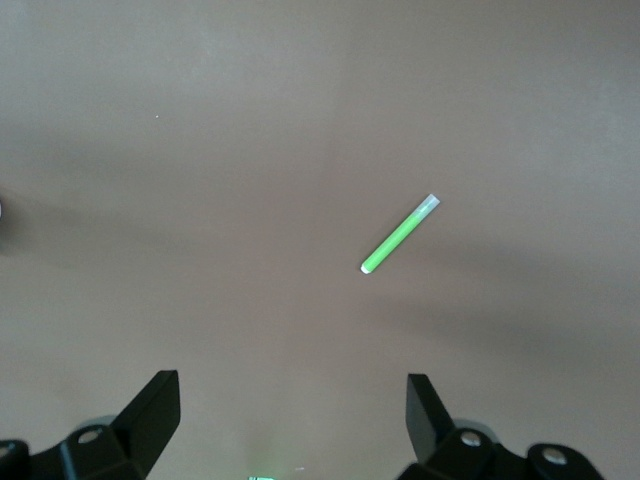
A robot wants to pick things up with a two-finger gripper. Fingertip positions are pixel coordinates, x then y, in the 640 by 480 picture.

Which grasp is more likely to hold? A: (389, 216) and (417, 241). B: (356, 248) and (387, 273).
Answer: A

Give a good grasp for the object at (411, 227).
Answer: [[387, 224], [409, 243]]

